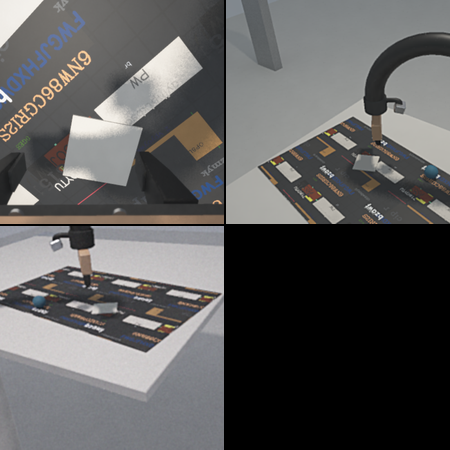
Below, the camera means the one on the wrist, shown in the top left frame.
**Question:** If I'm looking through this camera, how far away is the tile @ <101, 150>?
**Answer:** 20.9 centimetres.

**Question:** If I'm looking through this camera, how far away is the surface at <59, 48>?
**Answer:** 17.6 centimetres.

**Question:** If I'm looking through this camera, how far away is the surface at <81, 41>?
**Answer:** 17.5 centimetres.

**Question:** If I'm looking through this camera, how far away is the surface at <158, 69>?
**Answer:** 18.9 centimetres.

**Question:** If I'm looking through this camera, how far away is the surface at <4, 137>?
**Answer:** 20.0 centimetres.

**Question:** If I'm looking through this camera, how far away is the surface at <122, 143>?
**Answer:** 20.8 centimetres.

